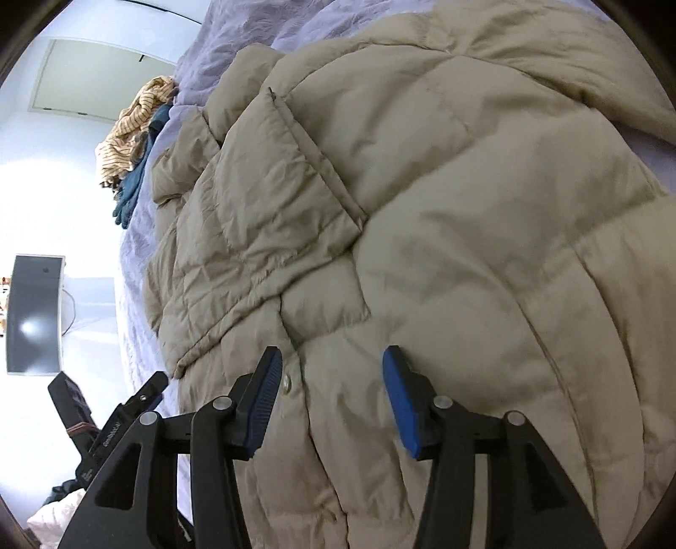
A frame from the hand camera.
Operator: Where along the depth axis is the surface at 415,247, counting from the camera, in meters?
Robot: Roughly 0.106 m from the viewpoint.
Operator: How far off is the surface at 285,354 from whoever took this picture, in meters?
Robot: 0.155 m or so.
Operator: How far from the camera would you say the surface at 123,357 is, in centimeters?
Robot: The camera is 58.9 cm from the surface at 123,357.
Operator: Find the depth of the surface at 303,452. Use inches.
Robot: Its depth is about 5.3 in.
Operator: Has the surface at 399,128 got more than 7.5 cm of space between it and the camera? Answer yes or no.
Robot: yes
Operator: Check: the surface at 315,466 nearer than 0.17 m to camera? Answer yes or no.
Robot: yes
